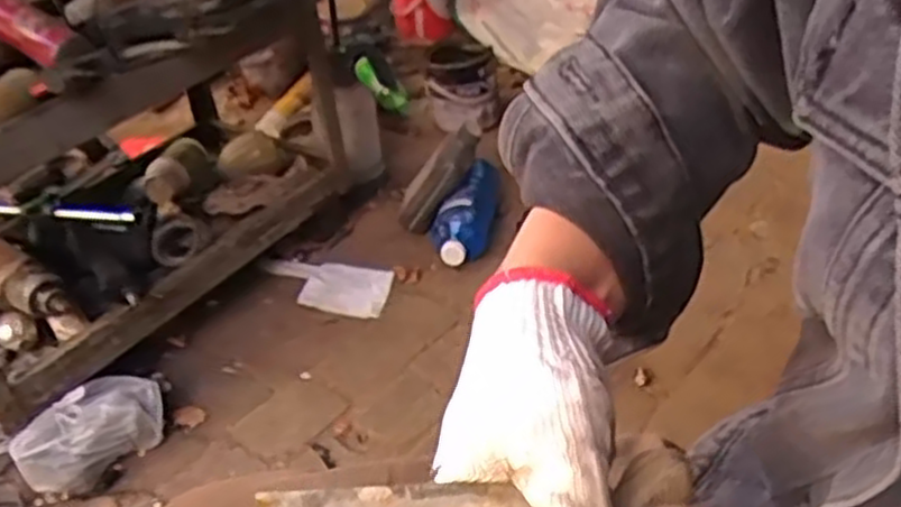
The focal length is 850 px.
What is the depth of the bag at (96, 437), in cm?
111.4
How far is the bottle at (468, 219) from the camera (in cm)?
145.4
